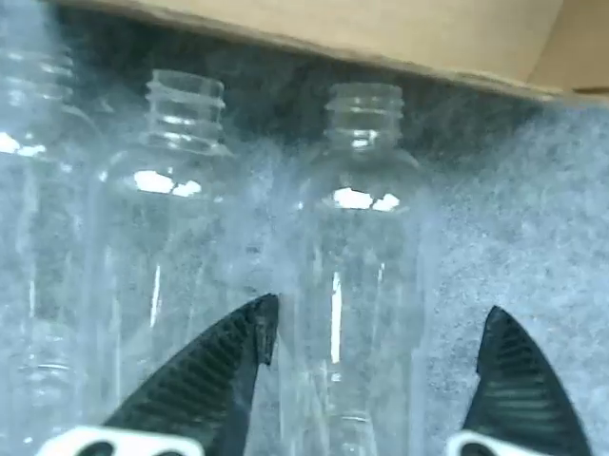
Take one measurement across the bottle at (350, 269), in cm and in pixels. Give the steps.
Actual size: about 3.9 cm
Endpoints: (301, 268), (424, 272)
Size in pixels = sqrt((424 - 301)^2 + (272 - 268)^2) = 123 px
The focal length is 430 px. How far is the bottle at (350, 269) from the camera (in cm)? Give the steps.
Depth = focal length * actual size / size in pixels = 430 * 3.9 / 123 = 13.6 cm
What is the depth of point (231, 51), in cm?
12.4
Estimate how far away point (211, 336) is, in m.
0.104
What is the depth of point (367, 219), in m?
0.131
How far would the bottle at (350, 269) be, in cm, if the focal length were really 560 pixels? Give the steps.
Depth = focal length * actual size / size in pixels = 560 * 3.9 / 123 = 17.8 cm
